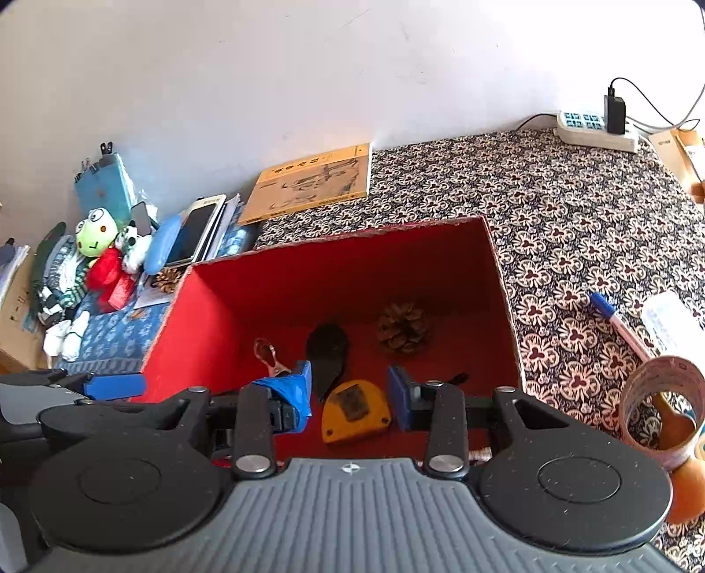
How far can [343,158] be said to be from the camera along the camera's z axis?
59.9cm

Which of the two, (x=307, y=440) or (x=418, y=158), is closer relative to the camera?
(x=307, y=440)

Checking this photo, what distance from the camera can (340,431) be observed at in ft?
0.864

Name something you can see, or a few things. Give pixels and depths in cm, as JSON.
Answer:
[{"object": "blue-capped pen", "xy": [617, 322], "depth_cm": 24.3}]

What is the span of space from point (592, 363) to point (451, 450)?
0.898 feet

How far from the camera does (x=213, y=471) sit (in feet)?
0.167

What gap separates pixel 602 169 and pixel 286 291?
1.686 ft

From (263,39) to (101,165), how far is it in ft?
1.742

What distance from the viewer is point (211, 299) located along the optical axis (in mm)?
335

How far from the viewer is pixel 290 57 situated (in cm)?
48.6

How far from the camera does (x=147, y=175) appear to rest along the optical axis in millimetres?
694

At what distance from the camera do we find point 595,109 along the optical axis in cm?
45.1

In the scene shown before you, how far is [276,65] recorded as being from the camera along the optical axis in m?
0.498

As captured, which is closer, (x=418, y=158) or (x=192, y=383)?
(x=192, y=383)

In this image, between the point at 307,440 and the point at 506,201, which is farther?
the point at 506,201

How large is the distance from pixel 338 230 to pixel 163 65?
532 millimetres

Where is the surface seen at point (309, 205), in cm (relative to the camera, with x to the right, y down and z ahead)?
(-7.2, -13.7, 53.7)

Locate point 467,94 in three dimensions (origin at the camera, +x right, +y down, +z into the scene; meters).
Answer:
(0.211, -0.355, 0.504)
